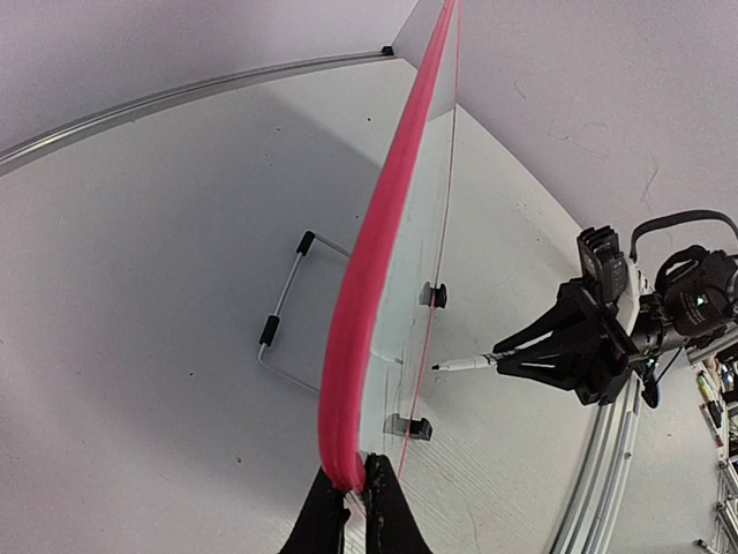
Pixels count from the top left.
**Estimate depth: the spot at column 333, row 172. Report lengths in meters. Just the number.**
0.49

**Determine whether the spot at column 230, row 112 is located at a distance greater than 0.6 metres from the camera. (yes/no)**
no

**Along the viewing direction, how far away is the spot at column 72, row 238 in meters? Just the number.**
0.30

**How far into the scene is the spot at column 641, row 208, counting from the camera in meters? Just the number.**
0.67

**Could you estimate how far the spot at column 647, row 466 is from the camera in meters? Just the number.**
0.45

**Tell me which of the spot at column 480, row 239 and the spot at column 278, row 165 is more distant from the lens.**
spot at column 480, row 239

